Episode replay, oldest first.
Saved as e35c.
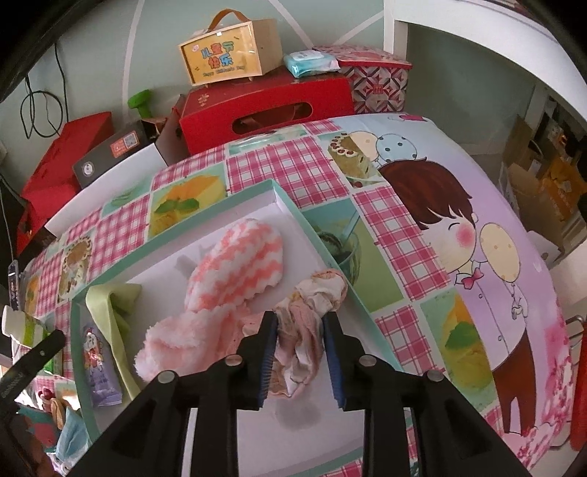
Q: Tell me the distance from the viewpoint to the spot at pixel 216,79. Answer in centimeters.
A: ~35.6 cm
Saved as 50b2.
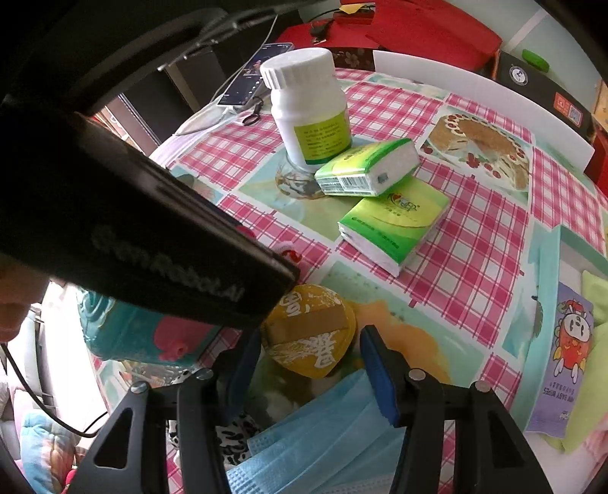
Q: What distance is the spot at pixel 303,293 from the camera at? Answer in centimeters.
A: ~12.7 cm
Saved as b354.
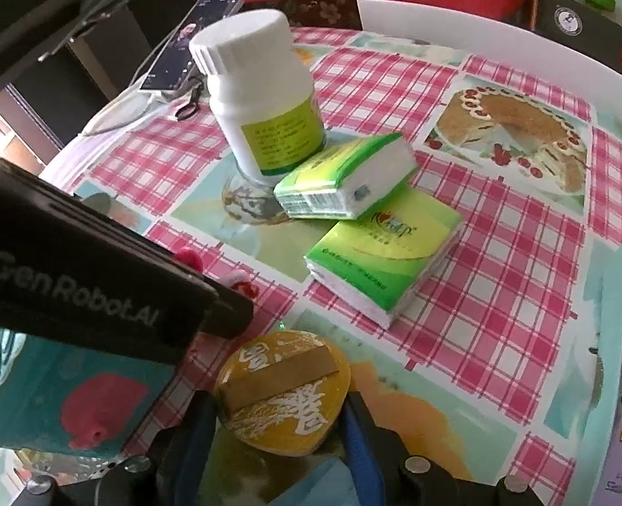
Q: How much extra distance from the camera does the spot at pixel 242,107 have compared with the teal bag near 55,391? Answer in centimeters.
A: ~7.2 cm
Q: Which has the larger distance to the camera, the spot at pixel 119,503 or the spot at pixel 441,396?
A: the spot at pixel 441,396
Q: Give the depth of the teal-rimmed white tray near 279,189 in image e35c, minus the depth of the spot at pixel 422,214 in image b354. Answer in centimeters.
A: 5.0 cm
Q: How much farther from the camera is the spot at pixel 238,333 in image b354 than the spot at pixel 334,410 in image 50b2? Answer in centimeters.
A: 5.3 cm
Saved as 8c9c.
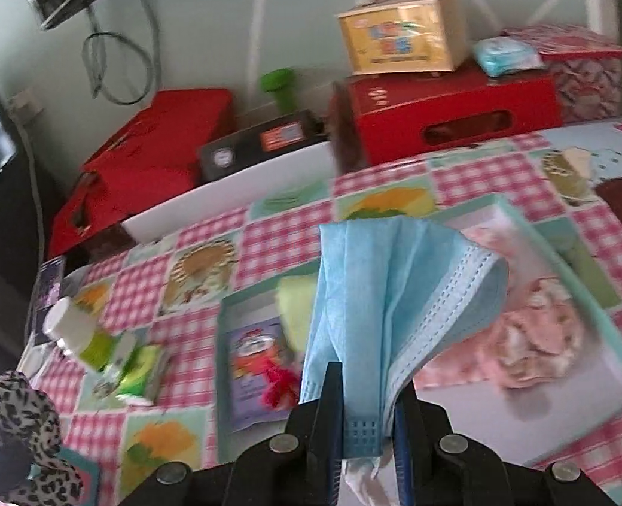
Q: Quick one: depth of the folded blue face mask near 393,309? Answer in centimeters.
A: ~10.8 cm
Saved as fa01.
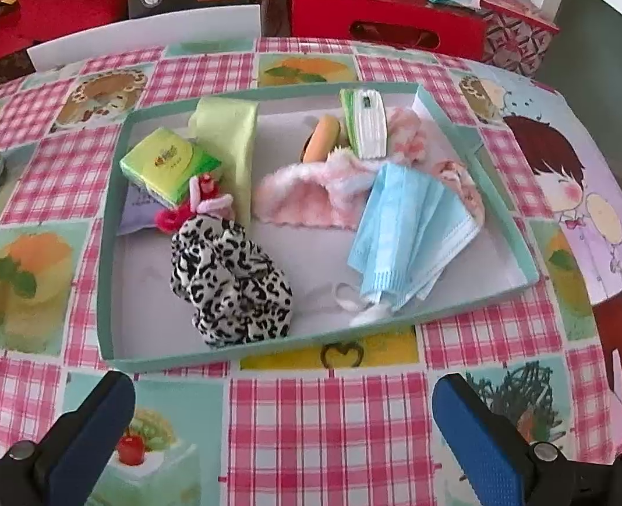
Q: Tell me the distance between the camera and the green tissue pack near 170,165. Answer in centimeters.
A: ~23.0 cm
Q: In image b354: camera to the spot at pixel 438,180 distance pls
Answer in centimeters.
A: ~19.1 cm
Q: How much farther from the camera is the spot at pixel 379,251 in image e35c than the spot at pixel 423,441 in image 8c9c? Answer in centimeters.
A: 11.3 cm
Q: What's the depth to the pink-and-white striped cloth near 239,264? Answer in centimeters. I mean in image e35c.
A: ~15.1 cm
